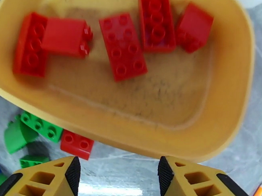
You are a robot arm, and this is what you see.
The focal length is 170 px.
Tell me which way, left or right, the TCP should go for the yellow tub at (234, 77).
Answer:
Right.
To aim at the yellow tub at (234, 77), must I shift up or down in what my camera sees?
Answer:
Up.
What's the approach distance from the fingertips to the yellow tub at (234, 77) in m?
Answer:
0.06 metres.
